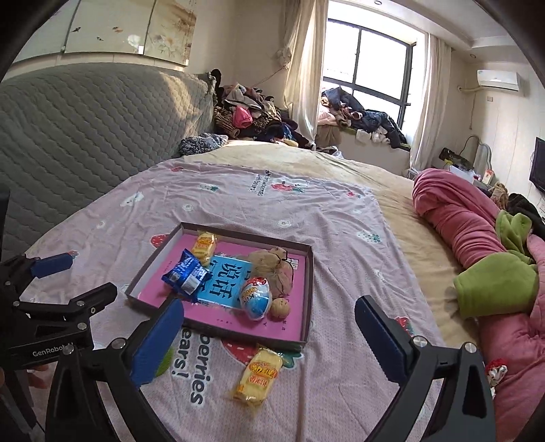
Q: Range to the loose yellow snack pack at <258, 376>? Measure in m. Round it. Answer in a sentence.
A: From the lens, the loose yellow snack pack at <258, 376> is about 0.21 m away.
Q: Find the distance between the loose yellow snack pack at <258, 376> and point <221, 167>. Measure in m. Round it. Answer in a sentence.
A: A straight line from the loose yellow snack pack at <258, 376> to point <221, 167> would be 0.82 m long.
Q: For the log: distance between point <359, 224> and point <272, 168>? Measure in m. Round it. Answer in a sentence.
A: Point <359, 224> and point <272, 168> are 0.56 m apart.
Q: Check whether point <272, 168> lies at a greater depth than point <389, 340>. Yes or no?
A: yes
